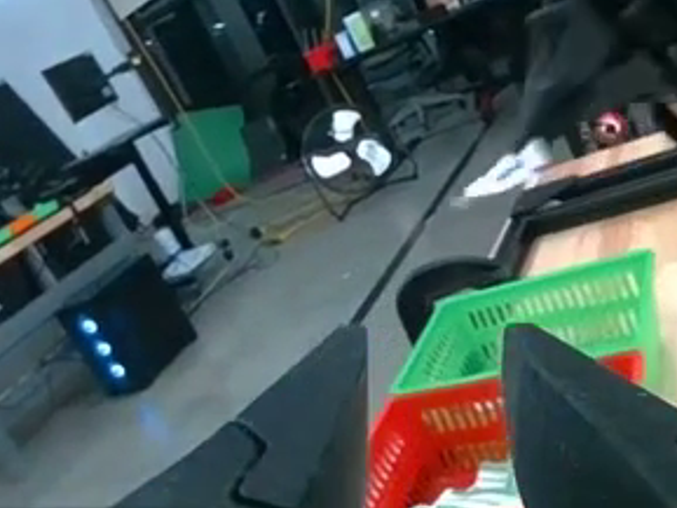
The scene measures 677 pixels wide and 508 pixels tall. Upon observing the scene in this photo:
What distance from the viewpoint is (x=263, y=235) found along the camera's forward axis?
4.936 meters

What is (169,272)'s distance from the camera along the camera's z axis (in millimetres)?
4370

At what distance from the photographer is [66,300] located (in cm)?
347.4

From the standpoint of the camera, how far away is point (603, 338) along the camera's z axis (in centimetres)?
48.6

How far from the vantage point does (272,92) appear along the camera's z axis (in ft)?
16.920

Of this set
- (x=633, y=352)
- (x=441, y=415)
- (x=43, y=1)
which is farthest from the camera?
(x=43, y=1)

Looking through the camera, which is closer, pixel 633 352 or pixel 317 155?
pixel 633 352

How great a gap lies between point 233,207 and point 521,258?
488.0 cm

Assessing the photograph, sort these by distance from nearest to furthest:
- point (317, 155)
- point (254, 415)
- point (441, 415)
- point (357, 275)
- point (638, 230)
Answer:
point (254, 415) → point (441, 415) → point (638, 230) → point (357, 275) → point (317, 155)

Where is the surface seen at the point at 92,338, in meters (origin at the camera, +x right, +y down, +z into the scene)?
(-1.105, 0.378, 3.480)

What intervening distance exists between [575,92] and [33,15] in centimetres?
526.9

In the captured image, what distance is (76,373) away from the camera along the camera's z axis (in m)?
3.993

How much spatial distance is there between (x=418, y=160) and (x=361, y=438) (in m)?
4.808

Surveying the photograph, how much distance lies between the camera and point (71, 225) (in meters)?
3.767

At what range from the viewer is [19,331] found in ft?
10.977

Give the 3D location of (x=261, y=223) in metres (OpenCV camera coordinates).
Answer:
(-0.515, -0.208, 5.142)

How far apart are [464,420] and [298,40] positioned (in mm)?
4692

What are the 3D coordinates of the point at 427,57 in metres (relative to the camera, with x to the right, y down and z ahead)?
(0.542, -1.193, 4.553)

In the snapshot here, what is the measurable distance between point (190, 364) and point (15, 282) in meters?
0.885

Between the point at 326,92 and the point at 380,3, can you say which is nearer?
the point at 380,3

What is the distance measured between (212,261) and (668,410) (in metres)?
4.523

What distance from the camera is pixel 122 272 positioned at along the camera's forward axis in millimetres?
3573

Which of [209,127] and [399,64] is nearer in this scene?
[399,64]
